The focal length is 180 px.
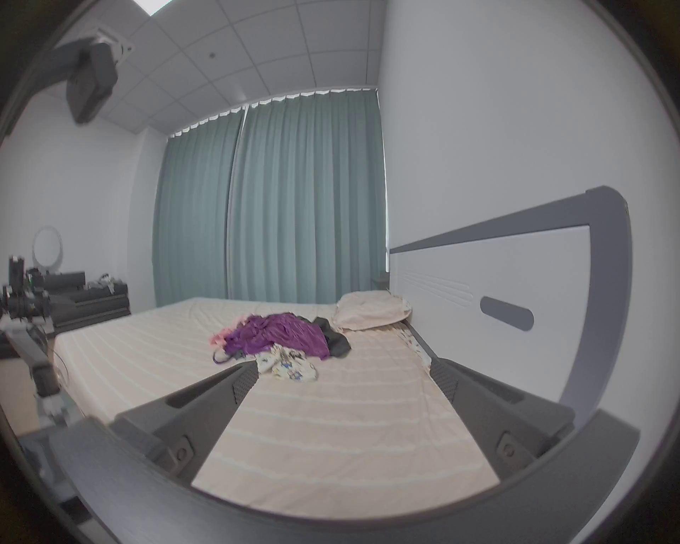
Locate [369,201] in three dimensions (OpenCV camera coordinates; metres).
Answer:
(0.316, -0.724, 1.806)

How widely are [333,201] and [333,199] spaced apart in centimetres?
2.7

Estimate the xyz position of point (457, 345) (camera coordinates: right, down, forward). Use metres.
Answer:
(0.347, 0.214, 0.459)

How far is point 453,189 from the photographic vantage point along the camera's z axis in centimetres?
49.4

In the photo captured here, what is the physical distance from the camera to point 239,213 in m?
1.90

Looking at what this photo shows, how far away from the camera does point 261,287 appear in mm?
1939

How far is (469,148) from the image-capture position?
36.8 centimetres

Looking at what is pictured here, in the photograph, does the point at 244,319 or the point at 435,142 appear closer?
the point at 435,142

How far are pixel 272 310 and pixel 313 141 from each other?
5.967ft

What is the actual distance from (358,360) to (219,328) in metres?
0.79

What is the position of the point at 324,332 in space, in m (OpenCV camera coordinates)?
(-0.062, 0.262, 0.769)

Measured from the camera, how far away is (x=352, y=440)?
0.30 metres

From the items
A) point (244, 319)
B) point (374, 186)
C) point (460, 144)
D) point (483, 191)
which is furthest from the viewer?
point (374, 186)

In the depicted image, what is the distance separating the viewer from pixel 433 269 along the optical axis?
26.01 inches

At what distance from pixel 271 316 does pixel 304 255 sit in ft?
3.67

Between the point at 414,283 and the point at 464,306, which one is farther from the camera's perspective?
the point at 414,283

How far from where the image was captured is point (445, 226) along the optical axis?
0.57 m

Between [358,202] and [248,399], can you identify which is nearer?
[248,399]

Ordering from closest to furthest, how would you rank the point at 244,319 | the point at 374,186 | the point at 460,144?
the point at 460,144, the point at 244,319, the point at 374,186

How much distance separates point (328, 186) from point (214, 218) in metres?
1.42

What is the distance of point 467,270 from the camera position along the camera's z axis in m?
0.43

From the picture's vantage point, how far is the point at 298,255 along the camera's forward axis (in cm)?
188.9

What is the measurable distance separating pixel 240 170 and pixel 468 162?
7.526 ft
